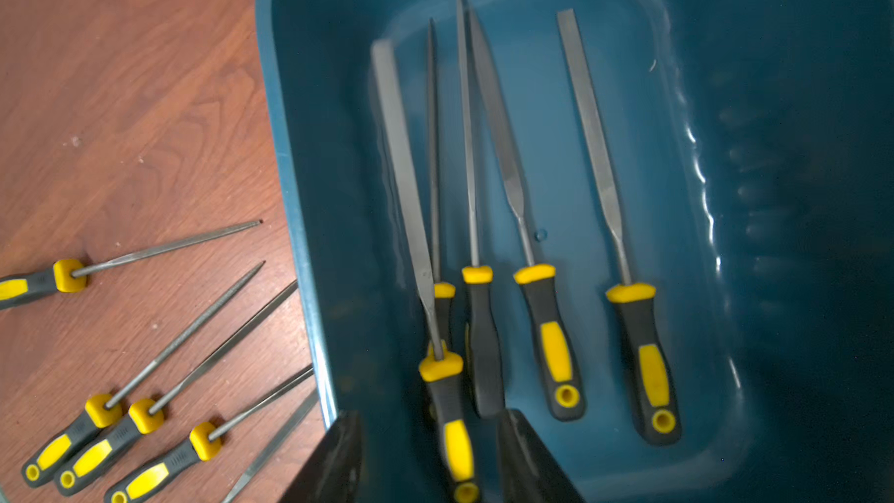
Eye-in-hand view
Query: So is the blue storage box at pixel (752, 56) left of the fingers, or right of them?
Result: Right.
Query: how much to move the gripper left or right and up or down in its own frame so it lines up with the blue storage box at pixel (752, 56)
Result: Right: 0.106 m and up: 0.091 m.
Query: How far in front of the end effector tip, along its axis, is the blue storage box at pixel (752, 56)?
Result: 0.065 m.
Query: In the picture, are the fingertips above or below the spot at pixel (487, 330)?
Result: Below.
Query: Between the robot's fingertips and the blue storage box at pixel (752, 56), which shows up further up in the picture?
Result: The blue storage box at pixel (752, 56).
